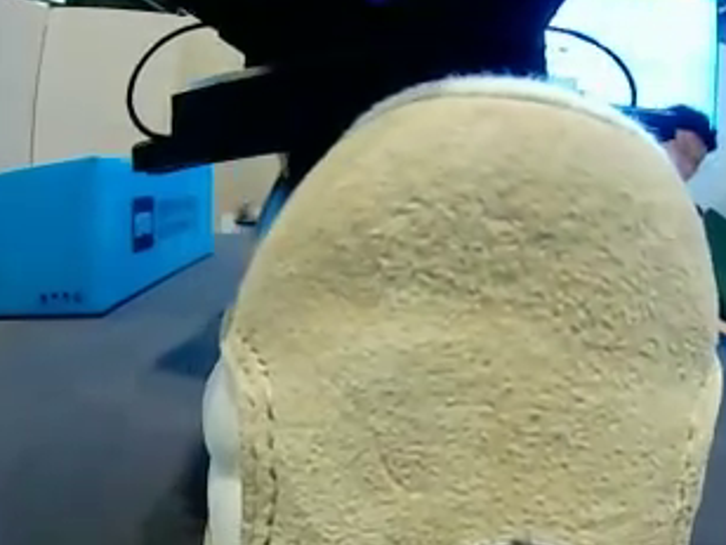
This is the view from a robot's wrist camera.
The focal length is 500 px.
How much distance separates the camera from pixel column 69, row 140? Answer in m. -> 2.247 meters
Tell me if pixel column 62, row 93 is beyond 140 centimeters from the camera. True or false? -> True
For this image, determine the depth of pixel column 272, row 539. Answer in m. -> 0.055 meters
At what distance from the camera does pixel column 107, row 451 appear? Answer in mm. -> 192 millimeters
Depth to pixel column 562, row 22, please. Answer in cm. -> 173.9 centimeters
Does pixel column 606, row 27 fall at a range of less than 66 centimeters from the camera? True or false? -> False
